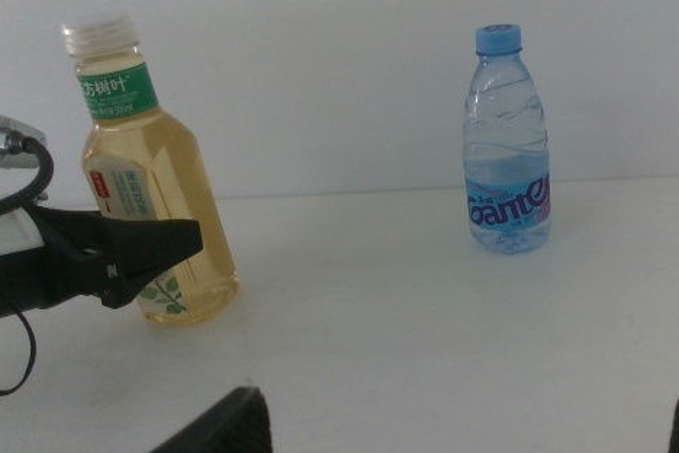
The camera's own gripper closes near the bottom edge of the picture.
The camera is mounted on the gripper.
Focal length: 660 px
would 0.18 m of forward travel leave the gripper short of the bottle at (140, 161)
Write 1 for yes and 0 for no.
1
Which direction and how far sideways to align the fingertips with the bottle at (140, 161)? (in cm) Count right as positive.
-18.8
